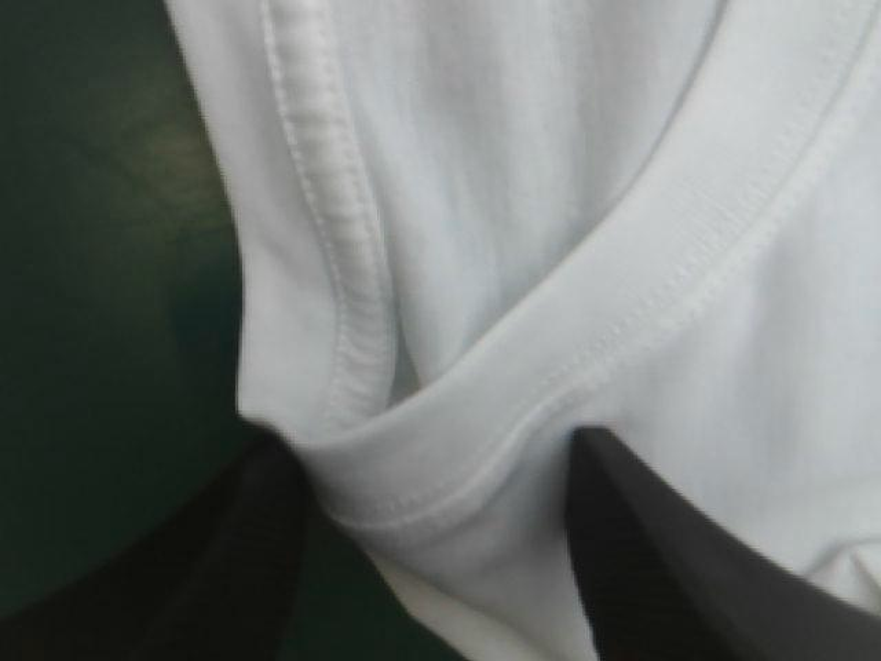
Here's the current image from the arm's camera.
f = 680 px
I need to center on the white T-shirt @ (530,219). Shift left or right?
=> Right.
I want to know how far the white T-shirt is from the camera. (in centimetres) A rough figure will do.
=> 11 cm.
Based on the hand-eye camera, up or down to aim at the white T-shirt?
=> Up.
